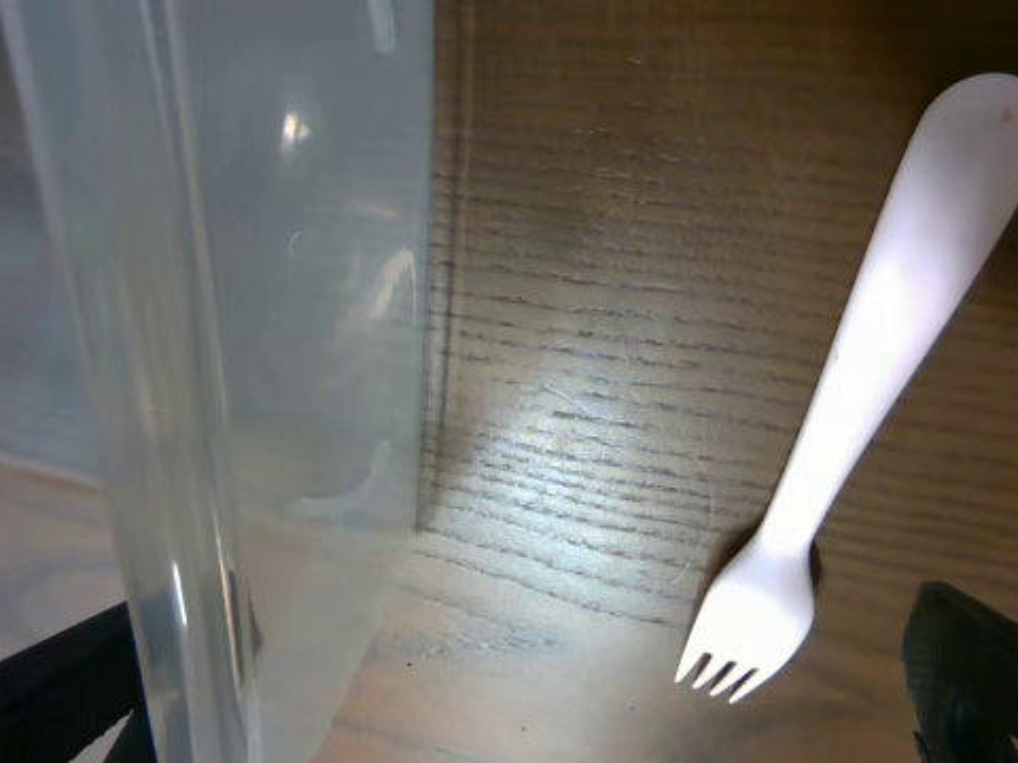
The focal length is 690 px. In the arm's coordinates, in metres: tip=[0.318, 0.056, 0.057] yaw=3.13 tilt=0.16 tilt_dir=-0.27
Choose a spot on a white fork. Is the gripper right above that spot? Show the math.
White fork: at (980, 138)
Going straight down, the gripper lands at: (614, 416)
Error right in the picture: about 0.062 m
Error up in the picture: about 0.063 m
Picture right, in the arm's axes = (cos(yaw), sin(yaw)) = (cos(3.13), sin(3.13)) = (-1.000, 0.012)
Picture up, in the arm's axes = (-sin(yaw), cos(yaw)) = (-0.012, -1.000)
Move = error right * picture right + error up * picture up = 0.062 * (-1.000, 0.012) + 0.063 * (-0.012, -1.000) = (-0.063, -0.062) m
Goal = tip + move = (0.318, 0.056) + (-0.063, -0.062) = (0.255, -0.006) m
Distance to move = sqrt((-0.063)^2 + (-0.062)^2) = 0.088 m
Lined up (within 0.02 m)? 0.088 >= 0.02, so no
